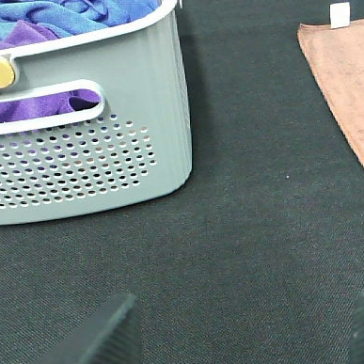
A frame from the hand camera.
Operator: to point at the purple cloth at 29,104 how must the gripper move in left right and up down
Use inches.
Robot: Left: 6.5 inches / up: 0.6 inches
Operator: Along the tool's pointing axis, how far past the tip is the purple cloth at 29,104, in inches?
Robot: 10.8 inches
